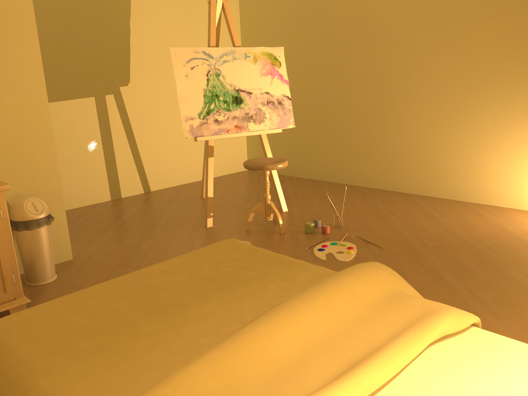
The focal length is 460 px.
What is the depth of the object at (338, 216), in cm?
362.4
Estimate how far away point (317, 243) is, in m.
3.294
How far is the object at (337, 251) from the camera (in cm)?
313.4
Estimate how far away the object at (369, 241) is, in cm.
327.4
